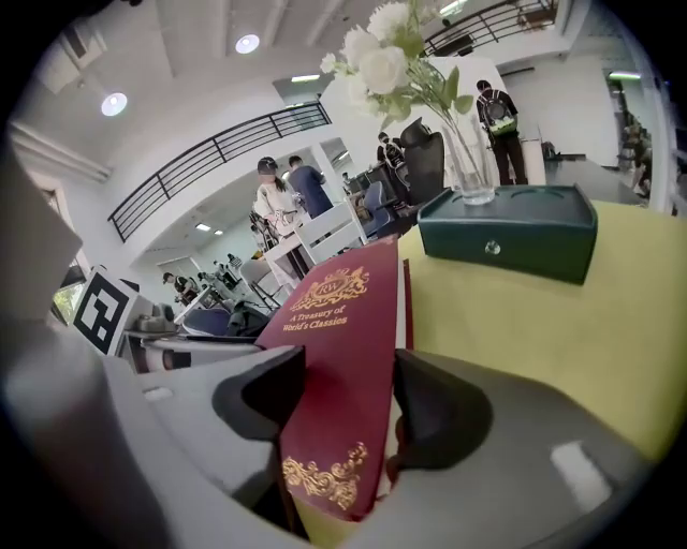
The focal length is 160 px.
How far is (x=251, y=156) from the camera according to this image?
291.0 centimetres

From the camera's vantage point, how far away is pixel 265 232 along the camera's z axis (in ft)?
8.48

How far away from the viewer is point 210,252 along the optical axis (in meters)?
5.11

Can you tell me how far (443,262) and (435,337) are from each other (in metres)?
0.14

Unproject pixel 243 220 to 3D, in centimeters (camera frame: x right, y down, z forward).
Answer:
(-421.3, -198.8, 572.9)

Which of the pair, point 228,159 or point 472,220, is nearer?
point 472,220

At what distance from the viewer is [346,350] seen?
10.5cm

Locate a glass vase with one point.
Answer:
(473,161)

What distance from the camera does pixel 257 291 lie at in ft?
5.05

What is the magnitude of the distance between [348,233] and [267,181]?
117.5cm

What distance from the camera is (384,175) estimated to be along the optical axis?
9.797 feet

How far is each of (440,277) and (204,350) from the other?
0.30m

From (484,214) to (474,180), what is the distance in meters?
0.06

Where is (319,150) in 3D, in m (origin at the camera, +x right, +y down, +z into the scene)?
(-0.741, -3.098, 3.634)

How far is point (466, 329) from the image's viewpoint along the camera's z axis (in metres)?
0.15

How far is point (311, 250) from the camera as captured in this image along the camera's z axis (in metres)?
0.85

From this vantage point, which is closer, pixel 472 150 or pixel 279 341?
pixel 279 341

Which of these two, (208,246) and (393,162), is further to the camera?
(208,246)
